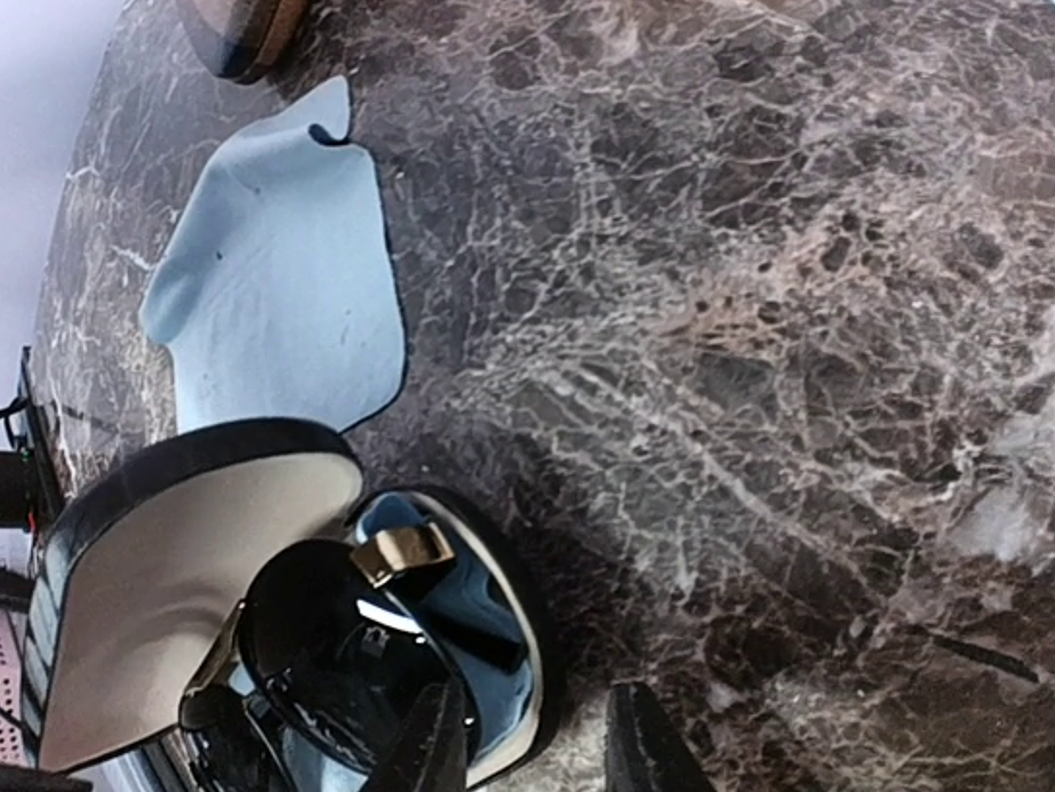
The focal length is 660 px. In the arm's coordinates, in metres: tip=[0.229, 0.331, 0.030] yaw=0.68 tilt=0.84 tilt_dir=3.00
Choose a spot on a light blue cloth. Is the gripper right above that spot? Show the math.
Light blue cloth: at (270, 304)
Where the gripper would land: (612, 675)
Offset right in the image ≈ -0.120 m
Offset up in the image ≈ 0.087 m
Image right, in the arm's axes = (cos(yaw), sin(yaw)) = (cos(0.68), sin(0.68)) = (0.778, 0.629)
Image up, in the arm's axes = (-sin(yaw), cos(yaw)) = (-0.629, 0.778)
Move = offset right · image right + offset up · image up = -0.120 · (0.778, 0.629) + 0.087 · (-0.629, 0.778) = (-0.148, -0.008) m
Target = tip + move = (0.229, 0.331) + (-0.148, -0.008) = (0.081, 0.323) m
Distance to move = √((-0.148)² + (-0.008)²) = 0.148 m
Lined up (within 0.02 m)? 0.148 ≥ 0.02, so no
